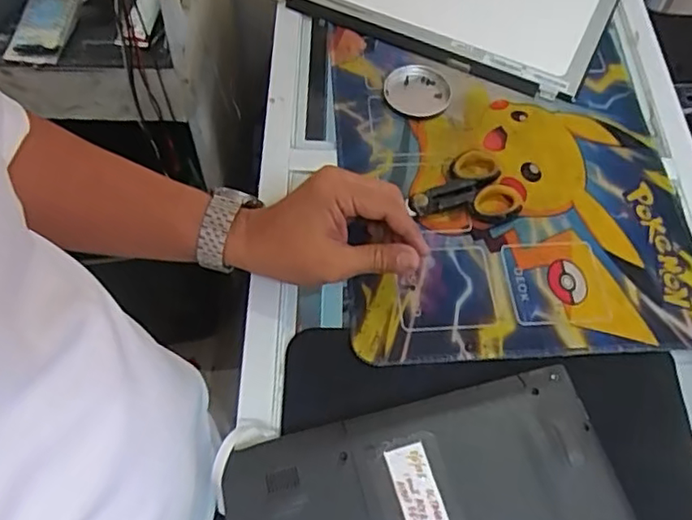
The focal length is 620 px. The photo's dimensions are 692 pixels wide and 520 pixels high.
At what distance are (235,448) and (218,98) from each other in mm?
958

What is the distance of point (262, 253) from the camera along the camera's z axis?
0.45 metres

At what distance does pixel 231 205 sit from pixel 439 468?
240 millimetres

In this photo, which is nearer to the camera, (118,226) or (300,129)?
(118,226)

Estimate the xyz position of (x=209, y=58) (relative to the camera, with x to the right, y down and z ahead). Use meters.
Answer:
(-0.262, -0.387, 1.189)

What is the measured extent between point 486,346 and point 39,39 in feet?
3.05

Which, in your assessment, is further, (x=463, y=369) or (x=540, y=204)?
(x=540, y=204)

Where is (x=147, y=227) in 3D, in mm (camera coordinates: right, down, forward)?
(-149, -24, 465)

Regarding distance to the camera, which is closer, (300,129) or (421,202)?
(421,202)

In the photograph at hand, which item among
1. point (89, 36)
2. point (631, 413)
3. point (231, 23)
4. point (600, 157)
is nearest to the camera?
point (631, 413)

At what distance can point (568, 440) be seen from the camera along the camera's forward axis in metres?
0.41

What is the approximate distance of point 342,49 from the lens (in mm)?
619

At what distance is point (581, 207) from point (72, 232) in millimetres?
418

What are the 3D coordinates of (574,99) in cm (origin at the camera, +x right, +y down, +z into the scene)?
(21.5, -15.0, 58.0)

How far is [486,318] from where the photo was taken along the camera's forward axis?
47.4cm

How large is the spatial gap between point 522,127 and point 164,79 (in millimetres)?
670

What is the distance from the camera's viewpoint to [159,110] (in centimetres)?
106.8

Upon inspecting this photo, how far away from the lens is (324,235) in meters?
0.43

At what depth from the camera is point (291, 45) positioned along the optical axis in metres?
0.63

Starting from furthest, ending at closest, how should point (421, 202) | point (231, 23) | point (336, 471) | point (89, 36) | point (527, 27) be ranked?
point (231, 23), point (89, 36), point (527, 27), point (421, 202), point (336, 471)

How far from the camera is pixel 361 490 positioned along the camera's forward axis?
0.39 meters

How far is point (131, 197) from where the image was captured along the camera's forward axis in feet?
1.50

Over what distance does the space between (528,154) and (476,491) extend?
0.30 m
